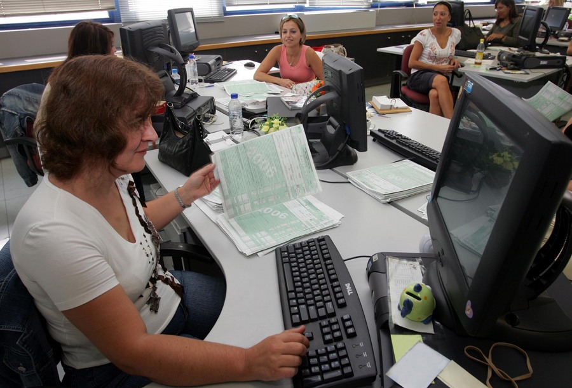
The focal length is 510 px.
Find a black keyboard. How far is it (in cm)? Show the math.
Position in the image: (408, 148)
Edge pixels: (371, 131), (438, 162)
Size in pixels = √((438 - 371)² + (162 - 131)²) = 74 px
Real size ≈ 26.7 cm
Depth = focal length × real size / size in pixels = 510 × 26.7 / 74 = 184.0 cm
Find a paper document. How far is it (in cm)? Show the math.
Position in the image: (265, 172)
Edge pixels: (221, 188), (310, 155)
Size in pixels = √((310 - 221)² + (188 - 155)²) = 95 px
Real size ≈ 27.8 cm
Depth = focal length × real size / size in pixels = 510 × 27.8 / 95 = 149.2 cm
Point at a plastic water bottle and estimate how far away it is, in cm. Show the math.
Position in the image: (236, 117)
Edge pixels: (233, 93), (237, 140)
Size in pixels = √((237 - 233)² + (140 - 93)²) = 47 px
Real size ≈ 18.9 cm
Depth = focal length × real size / size in pixels = 510 × 18.9 / 47 = 205.1 cm
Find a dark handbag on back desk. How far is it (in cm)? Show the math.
Position in the image: (182, 143)
Edge pixels: (167, 103), (194, 170)
Size in pixels = √((194 - 167)² + (170 - 103)²) = 72 px
Real size ≈ 24.4 cm
Depth = focal length × real size / size in pixels = 510 × 24.4 / 72 = 172.8 cm
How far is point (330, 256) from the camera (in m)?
1.27
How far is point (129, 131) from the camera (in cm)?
113.9
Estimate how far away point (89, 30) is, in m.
2.09
